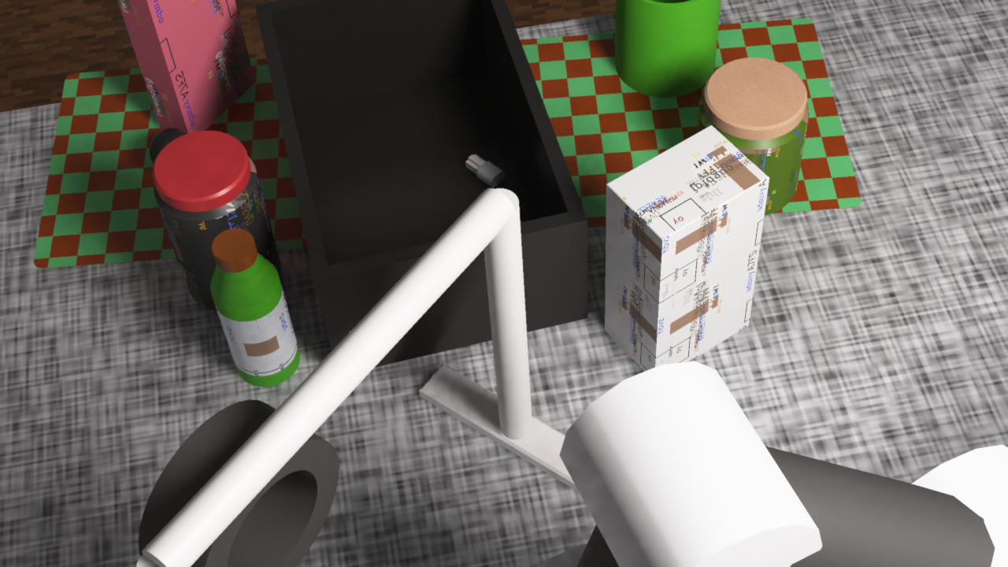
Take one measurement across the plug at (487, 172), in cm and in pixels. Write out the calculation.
Actual span ≈ 3.5 cm
Opposite edges: (468, 159), (501, 181)
Apparent span = sqrt((501 - 468)^2 + (181 - 159)^2) = 40 px
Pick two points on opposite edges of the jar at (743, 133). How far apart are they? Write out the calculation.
Actual span ≈ 8.4 cm
Opposite edges: (696, 125), (803, 143)
Apparent span = sqrt((803 - 696)^2 + (143 - 125)^2) = 109 px
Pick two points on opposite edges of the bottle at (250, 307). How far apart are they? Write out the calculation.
Actual span ≈ 4.9 cm
Opposite edges: (219, 316), (284, 298)
Apparent span = sqrt((284 - 219)^2 + (316 - 298)^2) = 67 px
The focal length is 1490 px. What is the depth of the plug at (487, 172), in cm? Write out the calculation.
Depth = focal length * actual span / apparent span = 1490 * 3.5 / 40 = 130.4 cm
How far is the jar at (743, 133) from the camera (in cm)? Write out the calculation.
Depth = focal length * actual span / apparent span = 1490 * 8.4 / 109 = 114.8 cm
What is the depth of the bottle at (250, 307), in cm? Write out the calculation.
Depth = focal length * actual span / apparent span = 1490 * 4.9 / 67 = 109.0 cm
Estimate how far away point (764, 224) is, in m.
1.221
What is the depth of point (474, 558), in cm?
104.9
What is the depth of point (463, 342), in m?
1.155
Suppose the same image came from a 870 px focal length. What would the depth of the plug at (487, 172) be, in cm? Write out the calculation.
Depth = focal length * actual span / apparent span = 870 * 3.5 / 40 = 76.1 cm
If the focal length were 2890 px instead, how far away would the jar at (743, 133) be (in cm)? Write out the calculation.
Depth = focal length * actual span / apparent span = 2890 * 8.4 / 109 = 222.7 cm
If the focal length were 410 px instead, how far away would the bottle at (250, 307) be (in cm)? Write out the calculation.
Depth = focal length * actual span / apparent span = 410 * 4.9 / 67 = 30.0 cm
